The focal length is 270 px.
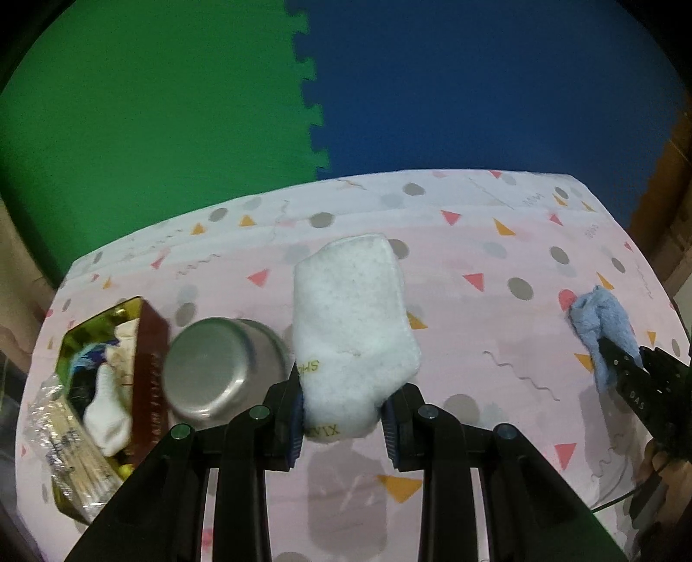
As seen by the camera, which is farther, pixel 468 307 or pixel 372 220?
pixel 372 220

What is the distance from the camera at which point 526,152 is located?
0.36m

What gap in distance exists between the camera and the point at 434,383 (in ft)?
0.65

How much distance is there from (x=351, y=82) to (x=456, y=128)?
0.587 ft

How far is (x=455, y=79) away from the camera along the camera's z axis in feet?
0.89

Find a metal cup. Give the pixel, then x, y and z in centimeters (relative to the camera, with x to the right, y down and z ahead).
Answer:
(225, 368), at (-8.8, 5.5, 17.8)

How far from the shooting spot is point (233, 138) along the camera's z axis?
0.32m

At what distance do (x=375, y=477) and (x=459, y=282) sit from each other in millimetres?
197

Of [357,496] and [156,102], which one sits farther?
[156,102]

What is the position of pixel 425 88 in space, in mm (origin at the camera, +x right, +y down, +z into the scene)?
(117, -295, 287)

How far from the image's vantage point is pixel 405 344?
10.1 centimetres

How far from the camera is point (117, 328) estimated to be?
22.1 cm

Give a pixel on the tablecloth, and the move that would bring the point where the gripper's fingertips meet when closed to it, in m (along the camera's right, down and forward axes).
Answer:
[476, 242], offset (0.157, -0.095, 0.155)

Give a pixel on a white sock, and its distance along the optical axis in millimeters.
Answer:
[353,329], 101 millimeters

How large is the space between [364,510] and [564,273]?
0.33m

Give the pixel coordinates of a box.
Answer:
(108,381)

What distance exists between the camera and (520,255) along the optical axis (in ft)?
0.88

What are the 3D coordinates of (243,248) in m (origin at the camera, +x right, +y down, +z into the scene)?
(-0.127, -0.057, 0.315)

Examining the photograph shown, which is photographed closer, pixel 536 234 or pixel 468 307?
pixel 468 307

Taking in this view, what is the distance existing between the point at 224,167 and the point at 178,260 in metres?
0.16

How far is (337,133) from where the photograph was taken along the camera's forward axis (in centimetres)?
34.5
